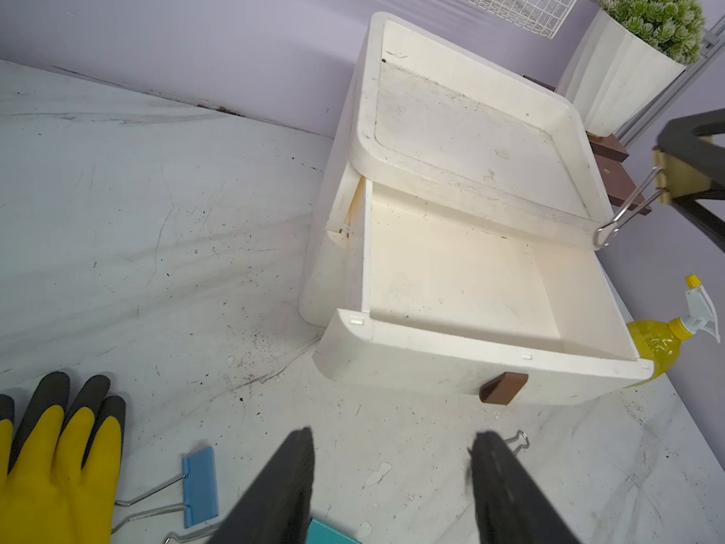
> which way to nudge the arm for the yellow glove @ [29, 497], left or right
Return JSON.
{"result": "left"}
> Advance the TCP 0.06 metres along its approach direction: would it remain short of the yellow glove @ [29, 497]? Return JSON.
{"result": true}
